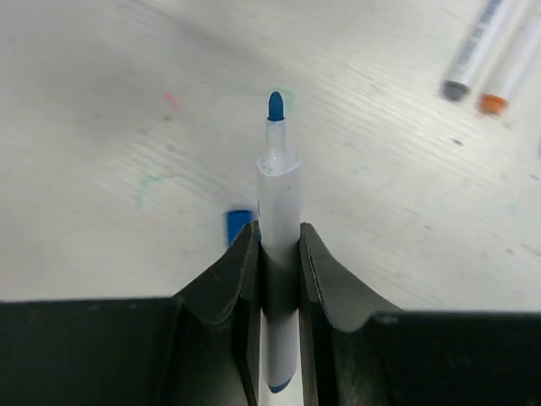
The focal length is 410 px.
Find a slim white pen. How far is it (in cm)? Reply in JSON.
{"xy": [278, 168], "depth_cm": 13.5}
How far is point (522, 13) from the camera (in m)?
0.207
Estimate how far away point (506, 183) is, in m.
0.216
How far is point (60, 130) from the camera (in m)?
0.233
